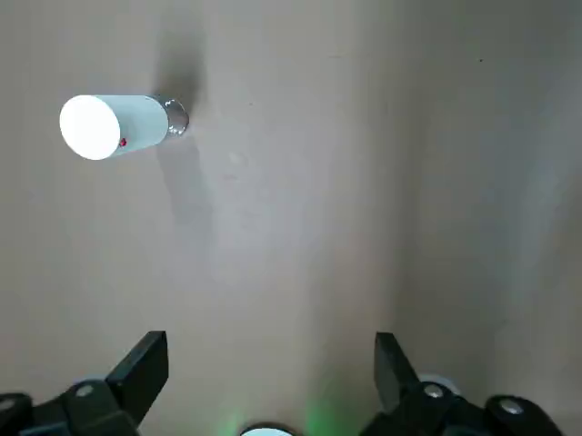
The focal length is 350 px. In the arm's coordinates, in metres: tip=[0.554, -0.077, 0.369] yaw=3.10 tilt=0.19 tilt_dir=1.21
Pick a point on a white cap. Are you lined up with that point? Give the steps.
White cap: at (89, 123)
Where the gripper would land: (306, 180)
Gap right in the picture ≈ -0.197 m
Gap up in the picture ≈ 0.087 m
Picture right, in the arm's axes = (cos(yaw), sin(yaw)) = (cos(3.10), sin(3.10)) = (-0.999, 0.042)
Picture up, in the arm's axes = (-sin(yaw), cos(yaw)) = (-0.042, -0.999)
Move = gap right · picture right + gap up · picture up = -0.197 · (-0.999, 0.042) + 0.087 · (-0.042, -0.999) = (0.193, -0.095) m
Goal = tip + move = (0.554, -0.077) + (0.193, -0.095) = (0.747, -0.172) m
Length of the move = √(0.193² + (-0.095)²) = 0.215 m
Lined up (within 0.02 m)? 0.215 ≥ 0.02, so no
